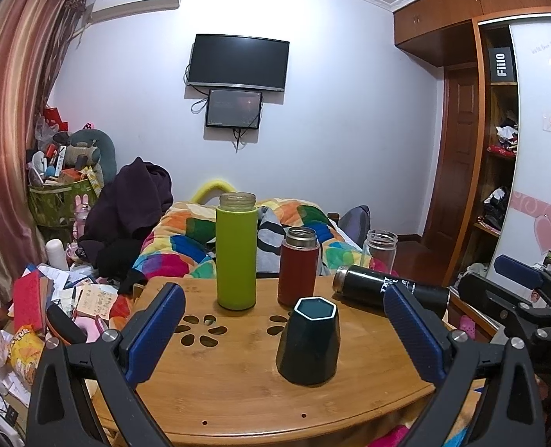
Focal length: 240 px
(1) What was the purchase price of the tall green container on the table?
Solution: The purchase price cannot be determined from the photo.
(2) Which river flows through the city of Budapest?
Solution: The Danube flows through Budapest.
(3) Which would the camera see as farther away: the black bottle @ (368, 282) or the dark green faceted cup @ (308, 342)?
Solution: The black bottle
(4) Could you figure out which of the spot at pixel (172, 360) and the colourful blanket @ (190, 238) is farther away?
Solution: The colourful blanket @ (190, 238)
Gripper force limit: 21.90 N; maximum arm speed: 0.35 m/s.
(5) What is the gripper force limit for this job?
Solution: The gripper force limit is 21.90 N.
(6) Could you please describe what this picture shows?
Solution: The picture shows a cluttered bedroom in which several bottles and cups stand or lie on a wooden table between dark gripper fingers with blue pads, with a colourful bed and two wall-mounted screens behind.
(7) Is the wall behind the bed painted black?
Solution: No, the wall behind the bed is a pale, whitish colour.
